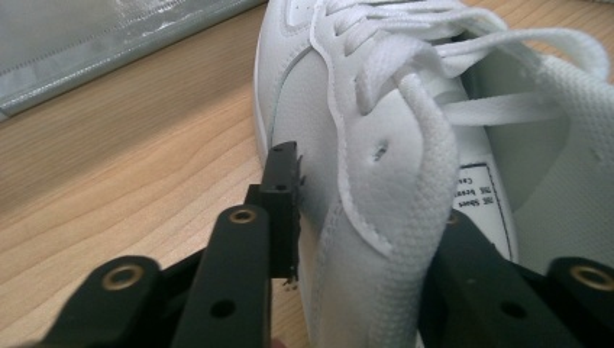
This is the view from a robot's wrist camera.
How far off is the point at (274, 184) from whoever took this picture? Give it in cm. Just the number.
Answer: 8.4
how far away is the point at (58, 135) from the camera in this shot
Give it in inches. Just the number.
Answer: 6.6
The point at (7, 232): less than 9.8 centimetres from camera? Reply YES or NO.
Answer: NO
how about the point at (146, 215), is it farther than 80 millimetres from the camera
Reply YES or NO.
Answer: YES
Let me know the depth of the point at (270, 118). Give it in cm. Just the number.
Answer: 12.3
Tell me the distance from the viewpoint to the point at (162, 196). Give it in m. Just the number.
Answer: 0.157
